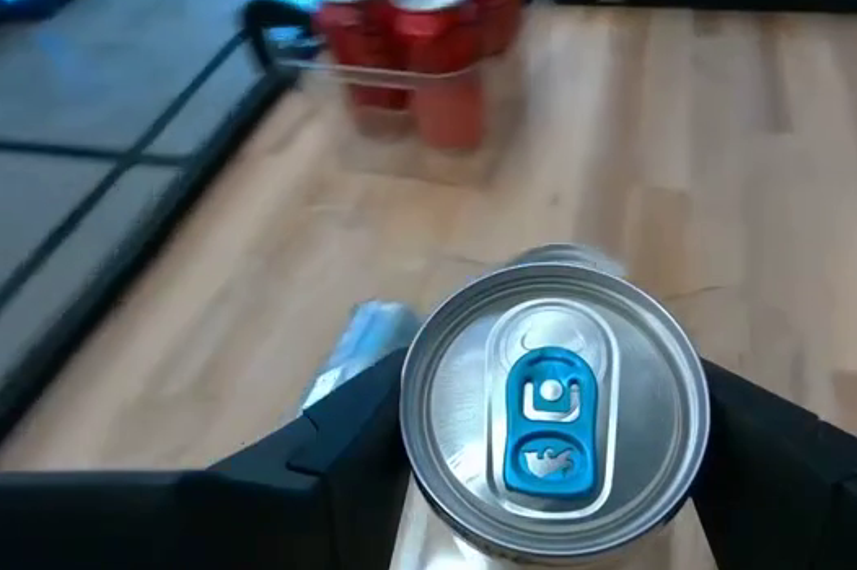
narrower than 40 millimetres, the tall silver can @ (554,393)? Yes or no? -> no
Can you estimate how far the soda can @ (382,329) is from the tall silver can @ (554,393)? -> 215 millimetres
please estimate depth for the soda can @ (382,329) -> 292 millimetres
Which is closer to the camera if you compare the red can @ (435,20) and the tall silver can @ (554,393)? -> the tall silver can
